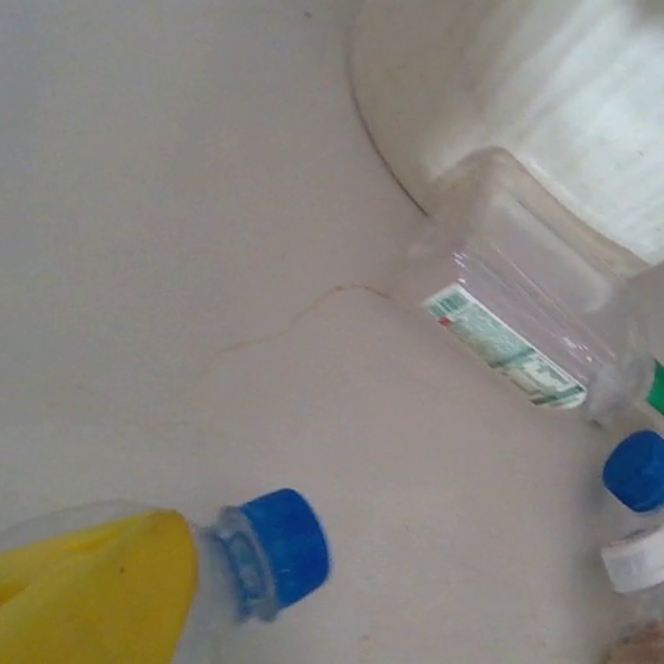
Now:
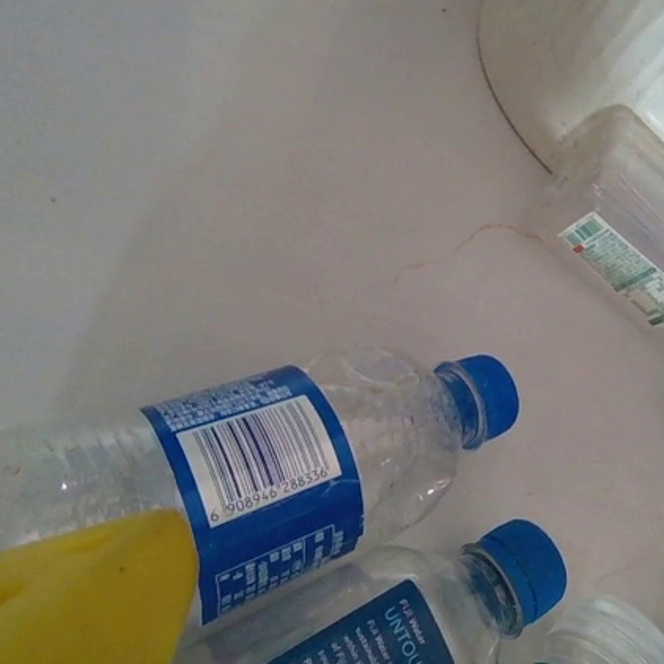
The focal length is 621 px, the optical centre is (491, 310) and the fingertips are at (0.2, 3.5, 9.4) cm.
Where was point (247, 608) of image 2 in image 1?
out of view
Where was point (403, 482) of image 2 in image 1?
out of view
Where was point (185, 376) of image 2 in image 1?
out of view
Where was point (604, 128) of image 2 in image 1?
[480, 175]
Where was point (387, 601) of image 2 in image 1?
out of view
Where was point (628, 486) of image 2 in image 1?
[495, 610]
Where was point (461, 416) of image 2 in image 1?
[240, 586]
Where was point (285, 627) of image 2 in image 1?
out of view
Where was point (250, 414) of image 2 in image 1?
out of view
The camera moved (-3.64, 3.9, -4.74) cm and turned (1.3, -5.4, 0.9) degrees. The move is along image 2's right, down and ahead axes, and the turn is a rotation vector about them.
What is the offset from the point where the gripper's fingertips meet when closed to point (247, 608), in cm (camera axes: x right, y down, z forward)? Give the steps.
Same point in image 1: out of view, so can't triangulate
Estimated depth ≈ 15.4 cm
Right of the camera = (x − centre x) × depth / focal length = (247 − 491) × 15.4 / 621 = -6.1 cm
Down from the camera = (y − centre y) × depth / focal length = (608 − 310) × 15.4 / 621 = 7.4 cm
Offset = (right, down, depth) − fingertips = (-6.1, 7.4, 15.4) − (0.2, 3.5, 9.4) = (-6.3, 3.9, 6.0) cm
Between the fingers? no
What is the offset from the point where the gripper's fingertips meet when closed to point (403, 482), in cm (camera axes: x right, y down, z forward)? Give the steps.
Same point in image 1: out of view, so can't triangulate
Estimated depth ≈ 17.2 cm
Right of the camera = (x − centre x) × depth / focal length = (403 − 491) × 17.2 / 621 = -2.4 cm
Down from the camera = (y − centre y) × depth / focal length = (482 − 310) × 17.2 / 621 = 4.8 cm
Offset = (right, down, depth) − fingertips = (-2.4, 4.8, 17.2) − (0.2, 3.5, 9.4) = (-2.6, 1.3, 7.8) cm
Between the fingers? no
